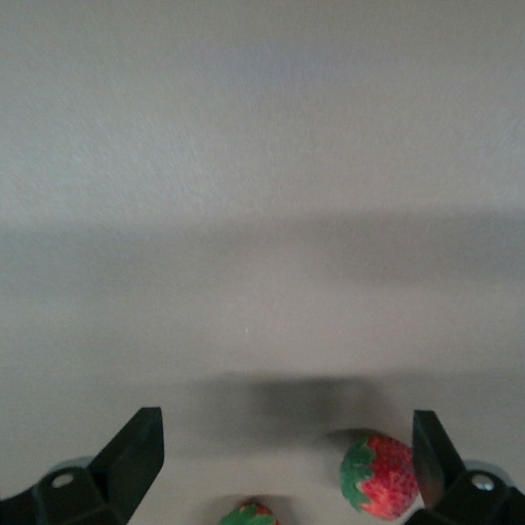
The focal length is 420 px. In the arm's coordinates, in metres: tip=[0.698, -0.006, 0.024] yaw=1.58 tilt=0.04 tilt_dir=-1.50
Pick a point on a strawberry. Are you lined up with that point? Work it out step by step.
Strawberry: pixel (378, 481)
Spot straight below the gripper: (297, 392)
Offset right in the image ~ 0.034 m
Offset up in the image ~ -0.028 m
Image right, in the arm's axes = (cos(yaw), sin(yaw)) = (cos(1.58), sin(1.58)) = (-0.009, 1.000)
Image up, in the arm's axes = (-sin(yaw), cos(yaw)) = (-1.000, -0.009)
Move = offset right * image right + offset up * image up = 0.034 * (-0.009, 1.000) + (-0.028) * (-1.000, -0.009) = (0.028, 0.034) m
Target = tip + move = (0.698, -0.006) + (0.028, 0.034) = (0.726, 0.028) m
Length of the move = sqrt(0.028**2 + 0.034**2) = 0.044 m
Lined up (within 0.02 m)? 0.044 >= 0.02, so no
